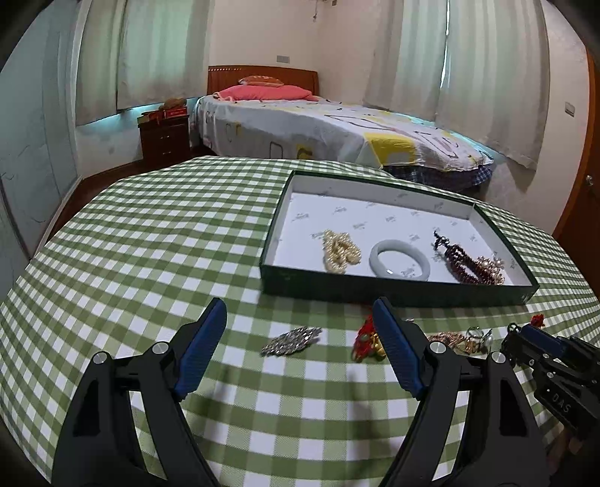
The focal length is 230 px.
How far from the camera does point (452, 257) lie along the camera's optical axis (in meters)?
0.230

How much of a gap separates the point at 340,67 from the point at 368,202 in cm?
258.6

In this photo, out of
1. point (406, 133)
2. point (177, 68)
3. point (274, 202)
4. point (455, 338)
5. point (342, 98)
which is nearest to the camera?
point (455, 338)

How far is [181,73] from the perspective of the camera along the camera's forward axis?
1.527 metres

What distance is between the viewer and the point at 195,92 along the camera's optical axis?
170.4cm

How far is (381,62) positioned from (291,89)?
908 millimetres

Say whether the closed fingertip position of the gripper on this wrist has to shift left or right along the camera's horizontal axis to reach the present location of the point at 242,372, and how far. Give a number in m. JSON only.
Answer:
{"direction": "left", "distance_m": 0.039}

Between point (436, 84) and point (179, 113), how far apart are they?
214.7cm

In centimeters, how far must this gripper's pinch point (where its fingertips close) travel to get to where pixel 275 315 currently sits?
5.4

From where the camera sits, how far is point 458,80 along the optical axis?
1091 mm

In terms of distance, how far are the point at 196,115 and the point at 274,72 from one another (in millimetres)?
1030

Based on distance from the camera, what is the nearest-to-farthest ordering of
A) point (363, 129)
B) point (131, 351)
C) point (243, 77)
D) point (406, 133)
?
point (131, 351)
point (363, 129)
point (406, 133)
point (243, 77)

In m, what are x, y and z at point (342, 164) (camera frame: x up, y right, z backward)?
(0.178, 0.097, -0.504)

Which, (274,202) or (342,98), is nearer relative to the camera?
(274,202)

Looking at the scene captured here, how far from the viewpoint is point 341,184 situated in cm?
34.0

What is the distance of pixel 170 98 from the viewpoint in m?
1.611

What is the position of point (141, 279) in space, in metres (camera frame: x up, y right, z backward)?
(-0.037, -0.155, -0.186)

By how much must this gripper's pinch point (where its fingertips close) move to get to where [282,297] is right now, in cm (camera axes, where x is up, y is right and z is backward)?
(-1.2, -1.5, -6.1)

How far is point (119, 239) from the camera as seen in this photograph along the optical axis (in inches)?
9.01

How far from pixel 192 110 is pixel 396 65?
6.341ft

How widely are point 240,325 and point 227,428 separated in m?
0.081

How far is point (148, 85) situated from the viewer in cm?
139.5

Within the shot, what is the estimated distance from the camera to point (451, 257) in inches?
9.13

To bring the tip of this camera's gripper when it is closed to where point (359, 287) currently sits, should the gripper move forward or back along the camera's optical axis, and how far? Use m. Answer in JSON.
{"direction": "forward", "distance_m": 0.044}

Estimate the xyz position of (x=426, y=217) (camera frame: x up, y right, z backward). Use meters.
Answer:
(0.040, 0.201, -0.330)

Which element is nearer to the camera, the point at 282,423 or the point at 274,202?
the point at 282,423

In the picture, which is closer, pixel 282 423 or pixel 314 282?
pixel 282 423
